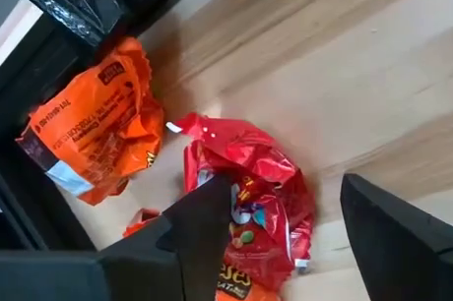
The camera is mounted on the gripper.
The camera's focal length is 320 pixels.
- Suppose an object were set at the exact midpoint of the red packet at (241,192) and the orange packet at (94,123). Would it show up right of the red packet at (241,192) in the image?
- no
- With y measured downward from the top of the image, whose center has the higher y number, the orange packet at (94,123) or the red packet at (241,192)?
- the red packet
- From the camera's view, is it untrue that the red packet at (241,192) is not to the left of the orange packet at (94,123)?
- no
